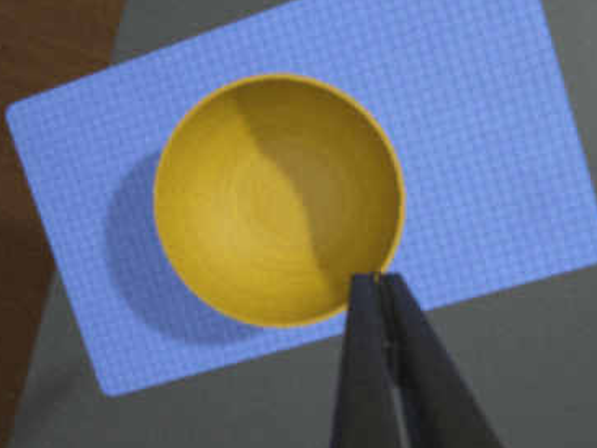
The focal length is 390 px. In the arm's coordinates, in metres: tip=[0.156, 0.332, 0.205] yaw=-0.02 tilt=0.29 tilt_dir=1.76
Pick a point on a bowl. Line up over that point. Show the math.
Bowl: at (278, 198)
Spot straight below the gripper: (366, 223)
Error right in the picture ≈ -0.059 m
Error up in the picture ≈ 0.017 m
Picture right, in the arm's axes = (cos(yaw), sin(yaw)) = (cos(-0.02), sin(-0.02)) = (1.000, -0.020)
Picture up, in the arm's axes = (-sin(yaw), cos(yaw)) = (0.020, 1.000)
Move = error right · picture right + error up · picture up = -0.059 · (1.000, -0.020) + 0.017 · (0.020, 1.000) = (-0.059, 0.018) m
New position = tip + move = (0.156, 0.332) + (-0.059, 0.018) = (0.097, 0.350) m
Distance to move = √((-0.059)² + 0.018²) = 0.062 m
Already lined up (within 0.02 m)? 0.062 ≥ 0.02, so no
